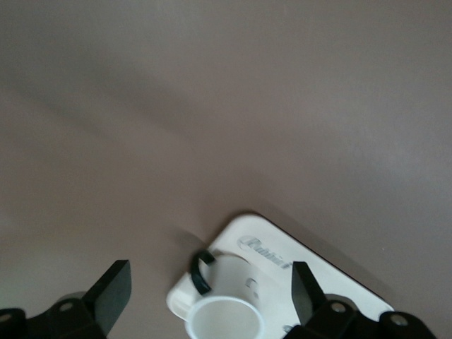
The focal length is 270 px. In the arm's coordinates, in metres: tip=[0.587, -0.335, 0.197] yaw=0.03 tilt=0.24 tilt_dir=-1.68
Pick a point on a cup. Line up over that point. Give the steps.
Cup: at (224, 312)
Going straight down, the gripper lands at: (225, 170)
Offset right in the image ~ -0.004 m
Offset up in the image ~ -0.200 m
Image right, in the arm's axes = (cos(yaw), sin(yaw)) = (cos(0.03), sin(0.03)) = (1.000, 0.030)
Image up, in the arm's axes = (-sin(yaw), cos(yaw)) = (-0.030, 1.000)
Move = offset right * image right + offset up * image up = -0.004 * (1.000, 0.030) + (-0.200) * (-0.030, 1.000) = (0.002, -0.200) m
New position = tip + move = (0.587, -0.335) + (0.002, -0.200) = (0.589, -0.535) m
Length of the move = sqrt(0.002**2 + (-0.200)**2) = 0.200 m
Lined up before moving (within 0.02 m)? 0.200 >= 0.02, so no
